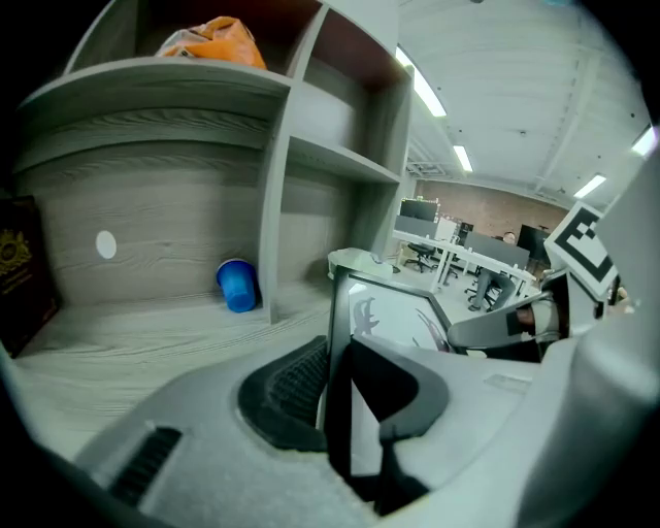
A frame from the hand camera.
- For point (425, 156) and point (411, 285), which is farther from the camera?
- Point (425, 156)
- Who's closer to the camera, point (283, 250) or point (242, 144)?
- Point (242, 144)
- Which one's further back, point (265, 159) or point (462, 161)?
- Point (462, 161)
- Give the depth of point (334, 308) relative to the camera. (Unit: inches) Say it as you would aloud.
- Five inches
